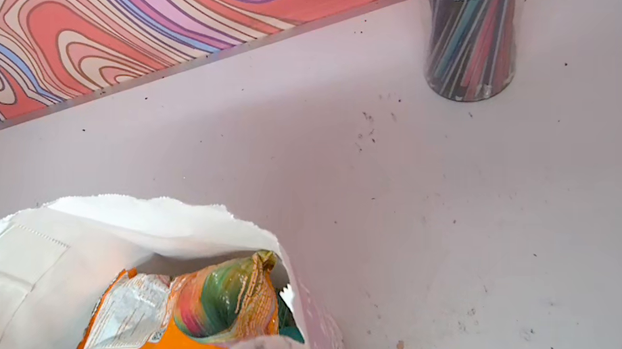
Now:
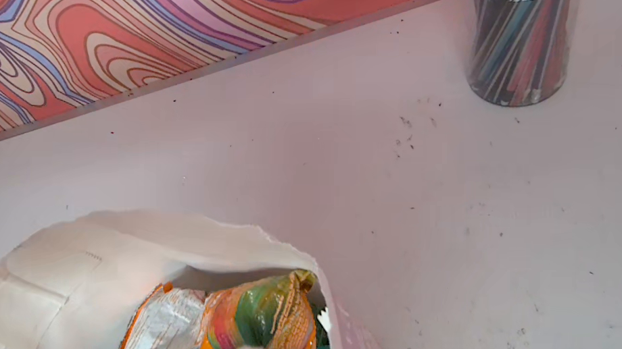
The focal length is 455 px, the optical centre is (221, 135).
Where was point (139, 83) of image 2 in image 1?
[111, 81]
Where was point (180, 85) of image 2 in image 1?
[152, 83]
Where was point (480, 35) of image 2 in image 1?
[434, 33]
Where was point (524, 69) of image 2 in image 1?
[475, 66]
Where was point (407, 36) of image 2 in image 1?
[370, 35]
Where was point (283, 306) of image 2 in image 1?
[247, 286]
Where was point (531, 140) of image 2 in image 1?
[483, 132]
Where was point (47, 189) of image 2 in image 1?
[17, 186]
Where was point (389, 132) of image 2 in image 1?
[352, 127]
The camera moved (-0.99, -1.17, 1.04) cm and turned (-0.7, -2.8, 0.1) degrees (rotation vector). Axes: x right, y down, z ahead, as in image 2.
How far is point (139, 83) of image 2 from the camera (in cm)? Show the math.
In image 1: (111, 81)
Lens distortion: small
Without the rotation = (111, 81) rotated by (0.7, 2.8, -0.1) degrees = (134, 76)
Disparity in y = 76 - 83 = -7 px, too small to triangulate
Depth ≈ 75.1 cm
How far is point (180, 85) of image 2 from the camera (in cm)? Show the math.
In image 1: (152, 83)
Lens distortion: small
Without the rotation = (152, 83) rotated by (0.7, 2.8, -0.1) degrees = (174, 78)
Disparity in y = 78 - 85 = -7 px, too small to triangulate
Depth ≈ 68.6 cm
